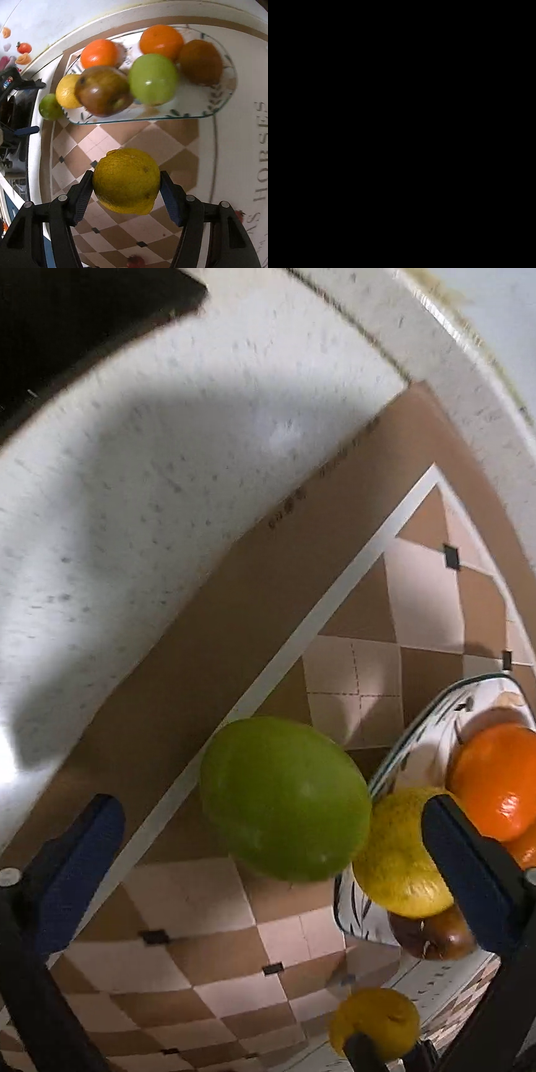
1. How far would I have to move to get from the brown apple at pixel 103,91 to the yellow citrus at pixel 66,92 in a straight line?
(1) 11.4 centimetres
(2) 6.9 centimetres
2
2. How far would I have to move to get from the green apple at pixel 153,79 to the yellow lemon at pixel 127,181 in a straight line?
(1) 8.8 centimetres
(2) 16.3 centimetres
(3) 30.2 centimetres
1
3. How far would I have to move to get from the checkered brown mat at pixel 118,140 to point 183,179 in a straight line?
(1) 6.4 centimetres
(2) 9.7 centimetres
2
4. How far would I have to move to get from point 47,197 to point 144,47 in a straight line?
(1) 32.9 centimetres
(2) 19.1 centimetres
1
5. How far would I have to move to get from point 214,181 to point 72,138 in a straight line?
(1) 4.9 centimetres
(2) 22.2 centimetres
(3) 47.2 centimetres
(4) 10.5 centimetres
2
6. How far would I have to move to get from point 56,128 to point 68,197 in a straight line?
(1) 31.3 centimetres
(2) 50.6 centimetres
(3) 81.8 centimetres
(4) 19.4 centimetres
4
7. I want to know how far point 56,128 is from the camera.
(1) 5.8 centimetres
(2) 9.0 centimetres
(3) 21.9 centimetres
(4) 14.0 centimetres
3
